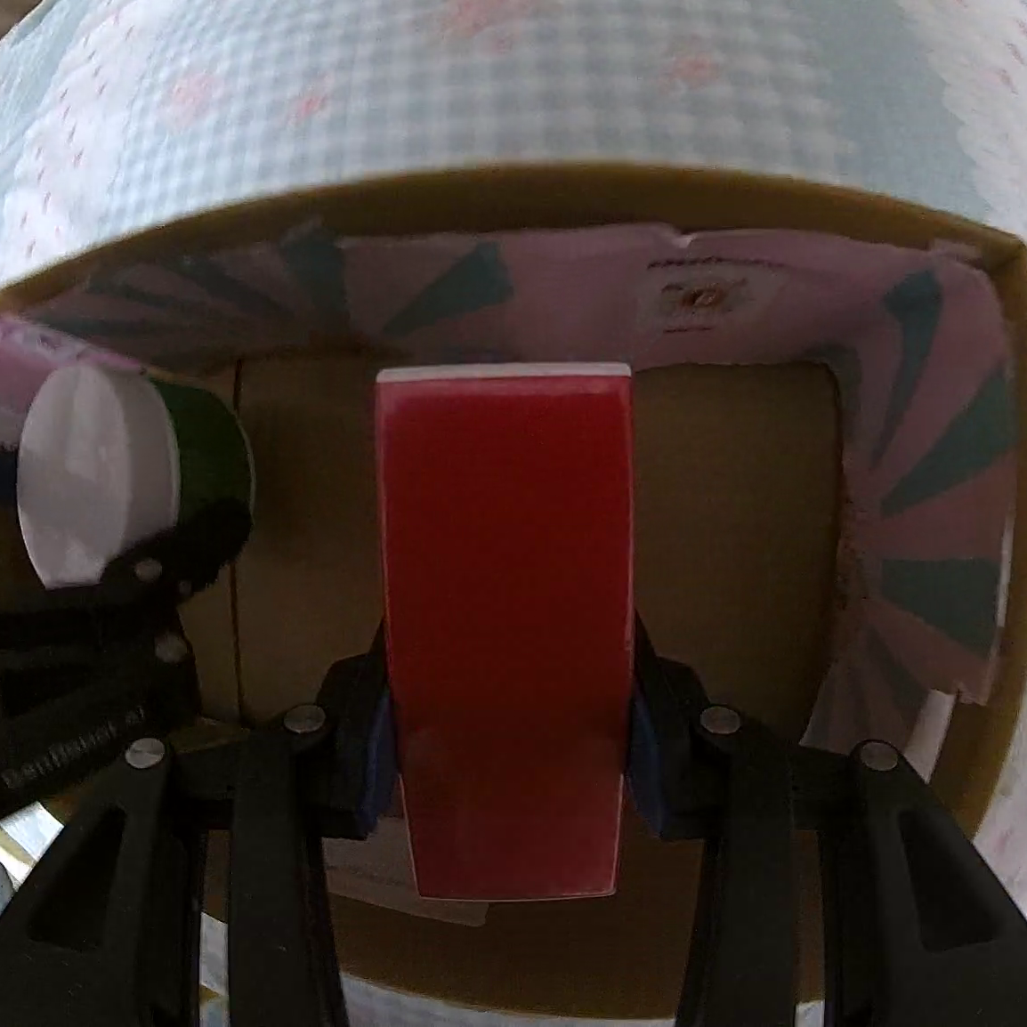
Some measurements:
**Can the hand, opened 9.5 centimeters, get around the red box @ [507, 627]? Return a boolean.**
true

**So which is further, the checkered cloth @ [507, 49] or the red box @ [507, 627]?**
the checkered cloth

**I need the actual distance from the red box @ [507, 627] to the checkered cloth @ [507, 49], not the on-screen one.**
about 21.2 centimeters

